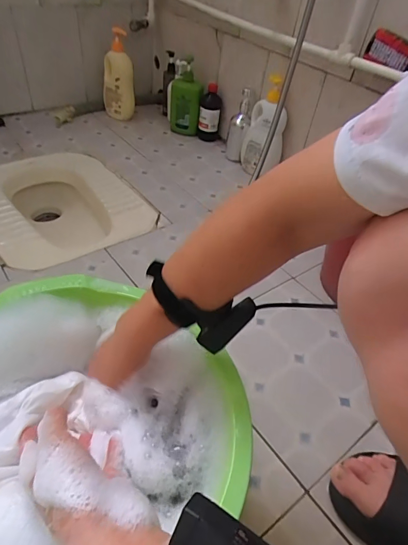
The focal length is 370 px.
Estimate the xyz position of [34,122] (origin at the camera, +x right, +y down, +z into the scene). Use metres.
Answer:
(-0.553, -0.489, 1.200)

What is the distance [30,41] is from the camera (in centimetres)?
115.9

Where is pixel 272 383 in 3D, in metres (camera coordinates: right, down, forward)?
(0.113, 0.183, 0.608)

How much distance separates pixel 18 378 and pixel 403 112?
452mm

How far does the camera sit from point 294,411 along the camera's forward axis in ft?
1.902

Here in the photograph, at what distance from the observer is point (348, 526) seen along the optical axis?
47.1cm

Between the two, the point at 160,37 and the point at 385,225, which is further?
the point at 160,37

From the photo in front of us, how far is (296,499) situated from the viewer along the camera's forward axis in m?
0.490

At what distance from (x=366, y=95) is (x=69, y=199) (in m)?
0.849

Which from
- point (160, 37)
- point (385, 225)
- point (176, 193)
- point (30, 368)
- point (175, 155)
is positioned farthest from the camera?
point (160, 37)

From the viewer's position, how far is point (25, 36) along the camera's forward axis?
45.00 inches

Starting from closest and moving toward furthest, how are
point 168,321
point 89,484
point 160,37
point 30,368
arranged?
point 89,484 < point 168,321 < point 30,368 < point 160,37

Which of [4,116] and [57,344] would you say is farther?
[4,116]

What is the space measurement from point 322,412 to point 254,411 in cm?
11.2

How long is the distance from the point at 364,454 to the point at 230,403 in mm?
260

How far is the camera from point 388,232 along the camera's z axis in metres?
0.225

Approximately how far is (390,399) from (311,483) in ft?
1.107

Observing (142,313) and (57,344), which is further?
(57,344)

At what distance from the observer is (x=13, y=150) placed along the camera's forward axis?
3.641ft

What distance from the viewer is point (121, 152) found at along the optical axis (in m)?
1.140

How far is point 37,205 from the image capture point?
1.102 meters

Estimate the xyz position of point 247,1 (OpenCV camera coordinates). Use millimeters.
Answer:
(117, -723, 984)

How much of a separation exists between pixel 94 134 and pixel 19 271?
65.0 centimetres
